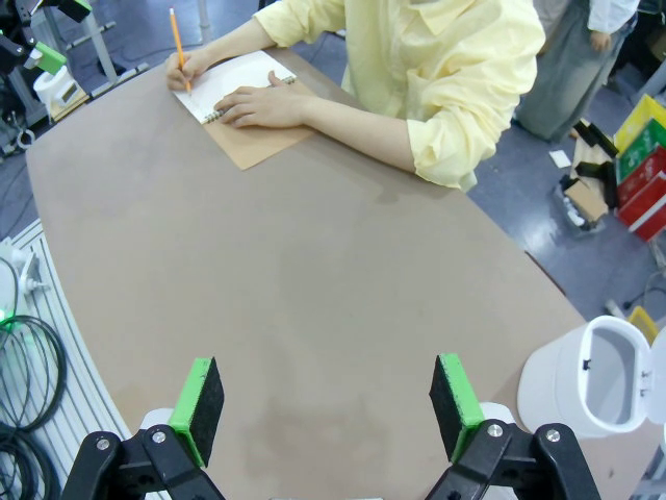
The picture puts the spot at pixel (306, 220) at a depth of twenty-one inches.
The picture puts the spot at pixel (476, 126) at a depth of twenty-one inches.
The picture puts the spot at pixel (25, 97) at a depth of sixty-four inches.
